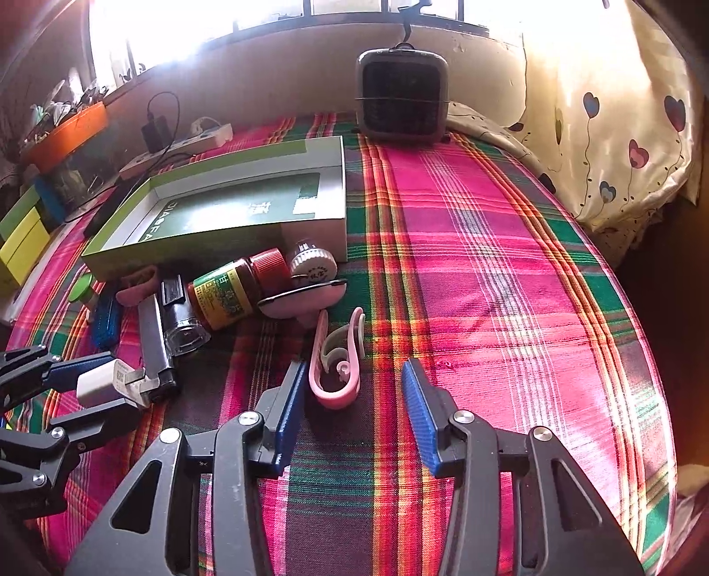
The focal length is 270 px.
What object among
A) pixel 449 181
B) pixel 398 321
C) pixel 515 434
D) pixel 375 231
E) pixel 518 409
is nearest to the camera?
pixel 515 434

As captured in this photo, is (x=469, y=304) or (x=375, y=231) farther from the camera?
(x=375, y=231)

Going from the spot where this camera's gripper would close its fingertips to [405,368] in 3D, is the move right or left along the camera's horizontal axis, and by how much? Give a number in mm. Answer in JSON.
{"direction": "right", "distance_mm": 22}

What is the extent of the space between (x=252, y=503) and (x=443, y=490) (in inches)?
3.29

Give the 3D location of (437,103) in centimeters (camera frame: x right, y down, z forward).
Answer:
(10.3, -23.7, 26.0)

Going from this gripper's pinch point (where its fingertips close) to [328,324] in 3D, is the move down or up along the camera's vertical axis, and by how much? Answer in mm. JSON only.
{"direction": "up", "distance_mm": 22}

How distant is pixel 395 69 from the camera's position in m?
0.239

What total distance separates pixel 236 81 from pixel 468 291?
1.824 feet

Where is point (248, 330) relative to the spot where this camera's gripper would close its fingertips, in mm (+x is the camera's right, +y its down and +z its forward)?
(-60, -18, 18)

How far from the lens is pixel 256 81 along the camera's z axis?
1.238 ft

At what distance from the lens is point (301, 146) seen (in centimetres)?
24.5

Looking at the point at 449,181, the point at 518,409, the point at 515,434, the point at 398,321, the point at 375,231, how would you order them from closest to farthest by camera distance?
the point at 515,434
the point at 518,409
the point at 398,321
the point at 375,231
the point at 449,181

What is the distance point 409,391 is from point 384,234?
0.397ft

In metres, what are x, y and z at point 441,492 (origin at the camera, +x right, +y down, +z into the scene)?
(0.038, 0.084, 0.091)

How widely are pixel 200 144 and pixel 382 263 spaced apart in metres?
0.417

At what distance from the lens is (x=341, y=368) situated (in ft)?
0.392

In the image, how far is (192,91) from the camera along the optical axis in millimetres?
366

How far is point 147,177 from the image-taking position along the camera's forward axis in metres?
0.347

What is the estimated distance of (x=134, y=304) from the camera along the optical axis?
0.157 meters

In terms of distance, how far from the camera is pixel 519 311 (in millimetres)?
145

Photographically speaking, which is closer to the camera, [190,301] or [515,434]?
[515,434]

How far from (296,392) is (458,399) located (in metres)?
0.076

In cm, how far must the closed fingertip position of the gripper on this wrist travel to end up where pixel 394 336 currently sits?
2.8

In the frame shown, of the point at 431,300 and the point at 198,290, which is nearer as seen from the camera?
the point at 198,290

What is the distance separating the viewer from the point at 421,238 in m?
0.190

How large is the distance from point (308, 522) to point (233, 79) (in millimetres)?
630

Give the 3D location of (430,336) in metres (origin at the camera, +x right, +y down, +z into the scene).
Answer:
(0.041, 0.021, 0.139)
